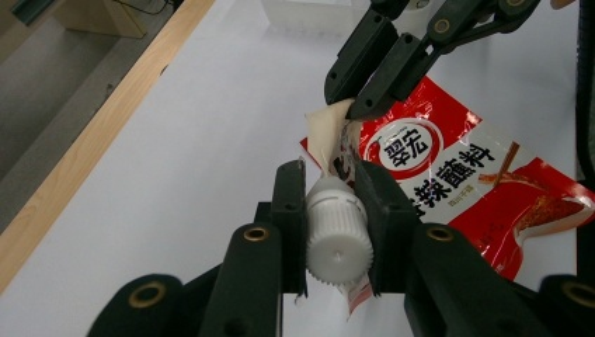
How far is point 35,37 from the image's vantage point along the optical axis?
5.519 ft

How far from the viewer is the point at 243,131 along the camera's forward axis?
36.0 centimetres

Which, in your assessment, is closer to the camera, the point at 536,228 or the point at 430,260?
the point at 430,260

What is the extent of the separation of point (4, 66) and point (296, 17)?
6.488 ft

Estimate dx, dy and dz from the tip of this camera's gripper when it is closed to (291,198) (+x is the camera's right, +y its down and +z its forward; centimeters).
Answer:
(-1.1, 0.1, -2.9)

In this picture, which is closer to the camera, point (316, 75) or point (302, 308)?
point (302, 308)

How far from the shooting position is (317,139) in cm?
11.2

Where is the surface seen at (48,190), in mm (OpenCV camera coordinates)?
(-330, 29, 399)

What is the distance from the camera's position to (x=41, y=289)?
1.024 ft

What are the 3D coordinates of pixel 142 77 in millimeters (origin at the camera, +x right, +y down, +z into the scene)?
(-241, -140, 470)

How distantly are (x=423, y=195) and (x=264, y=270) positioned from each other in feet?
0.83

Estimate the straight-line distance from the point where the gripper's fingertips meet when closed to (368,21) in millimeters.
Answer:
73

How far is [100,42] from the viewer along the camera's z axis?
5.102ft

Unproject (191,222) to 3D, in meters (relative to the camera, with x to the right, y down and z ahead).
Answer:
(-0.111, 0.056, 0.317)

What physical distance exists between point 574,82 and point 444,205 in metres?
0.20

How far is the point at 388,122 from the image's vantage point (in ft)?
1.06

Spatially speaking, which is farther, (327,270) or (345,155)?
(345,155)

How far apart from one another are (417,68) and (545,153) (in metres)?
0.25

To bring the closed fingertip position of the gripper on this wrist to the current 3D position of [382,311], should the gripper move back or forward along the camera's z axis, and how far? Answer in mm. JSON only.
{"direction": "forward", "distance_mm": 134}

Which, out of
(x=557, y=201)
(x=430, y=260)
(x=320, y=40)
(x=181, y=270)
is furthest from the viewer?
(x=320, y=40)

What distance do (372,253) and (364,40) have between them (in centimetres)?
8.9

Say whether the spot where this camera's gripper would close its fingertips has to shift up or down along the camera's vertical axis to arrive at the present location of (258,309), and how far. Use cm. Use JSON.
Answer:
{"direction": "down", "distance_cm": 1.7}

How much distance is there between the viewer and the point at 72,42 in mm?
1599

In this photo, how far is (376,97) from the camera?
4.81 inches

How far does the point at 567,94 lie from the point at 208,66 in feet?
1.38

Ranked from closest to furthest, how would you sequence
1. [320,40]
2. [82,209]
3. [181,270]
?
1. [181,270]
2. [82,209]
3. [320,40]

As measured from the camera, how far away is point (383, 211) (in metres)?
0.08
